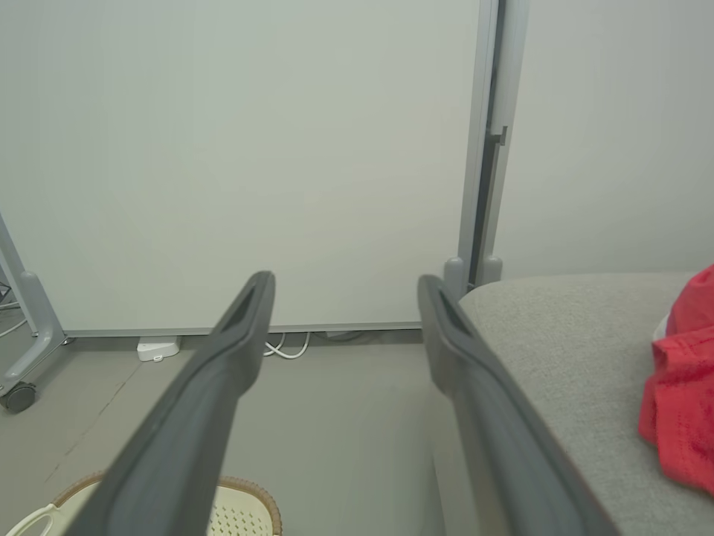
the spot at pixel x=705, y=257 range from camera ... 30.6 inches
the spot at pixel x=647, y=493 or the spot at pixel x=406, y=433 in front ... the spot at pixel x=647, y=493
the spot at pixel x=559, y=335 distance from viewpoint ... 14.1 inches
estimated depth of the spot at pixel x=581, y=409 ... 11.1 inches
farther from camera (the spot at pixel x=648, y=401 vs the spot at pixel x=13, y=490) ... the spot at pixel x=13, y=490
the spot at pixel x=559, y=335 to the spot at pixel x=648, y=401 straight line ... 4.6 inches
